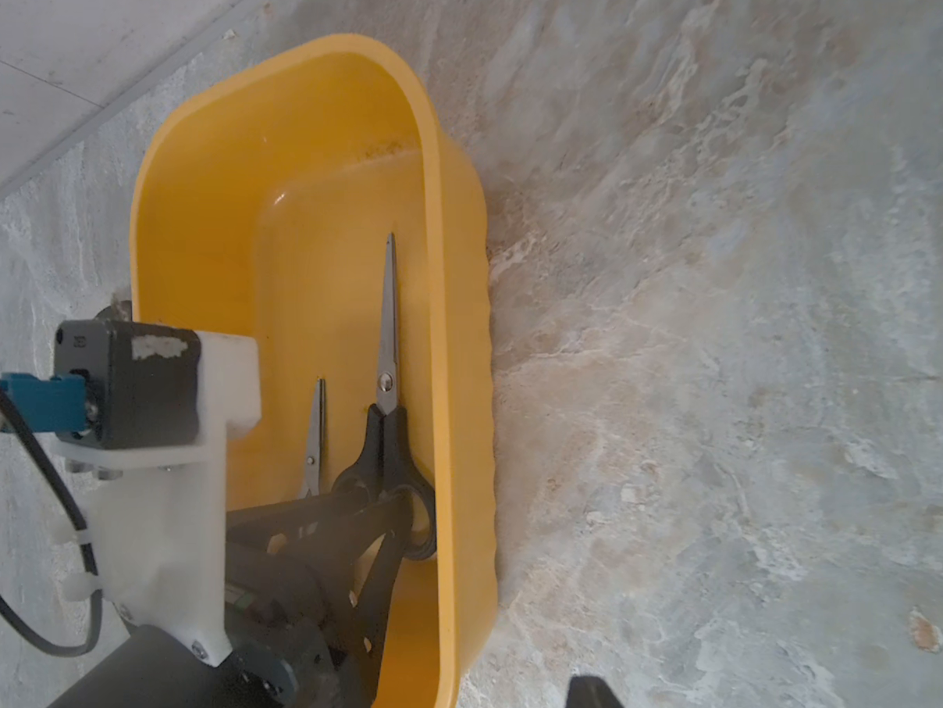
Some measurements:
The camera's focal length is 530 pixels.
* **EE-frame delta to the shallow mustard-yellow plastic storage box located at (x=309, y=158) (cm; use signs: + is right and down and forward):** [-7.3, -7.1, 22.1]
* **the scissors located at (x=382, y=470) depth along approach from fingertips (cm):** 14.2
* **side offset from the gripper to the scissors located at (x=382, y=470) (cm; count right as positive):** -3.3
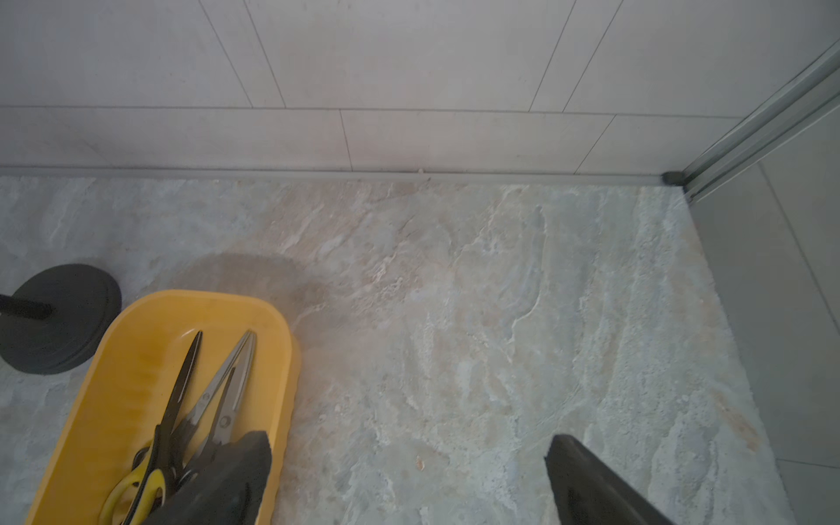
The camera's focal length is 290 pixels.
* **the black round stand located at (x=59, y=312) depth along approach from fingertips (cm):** 20.1
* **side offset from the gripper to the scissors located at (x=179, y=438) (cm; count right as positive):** -22.2
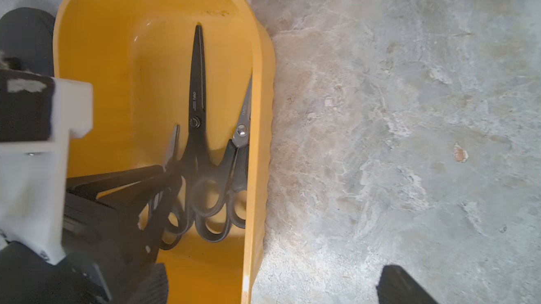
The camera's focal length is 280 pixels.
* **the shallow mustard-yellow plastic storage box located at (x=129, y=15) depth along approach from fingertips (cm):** 18.8
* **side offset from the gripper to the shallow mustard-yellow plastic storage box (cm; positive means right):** -12.6
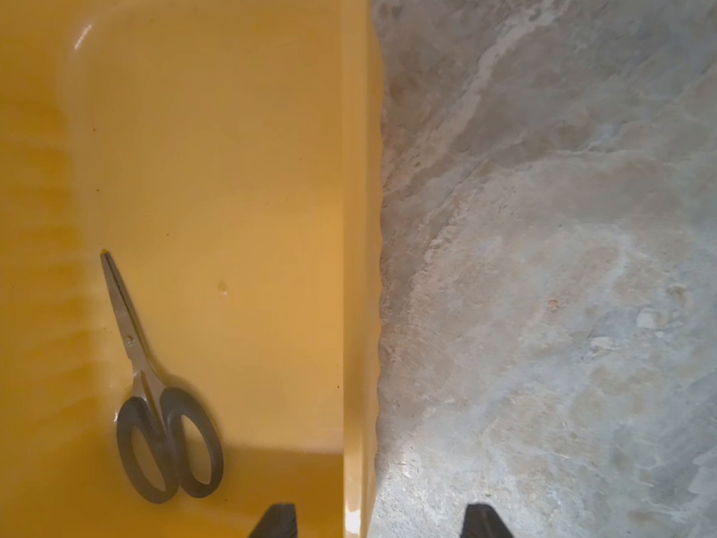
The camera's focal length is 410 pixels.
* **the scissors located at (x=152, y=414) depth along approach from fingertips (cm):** 9.7
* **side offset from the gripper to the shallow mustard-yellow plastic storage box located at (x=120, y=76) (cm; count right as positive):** -11.3
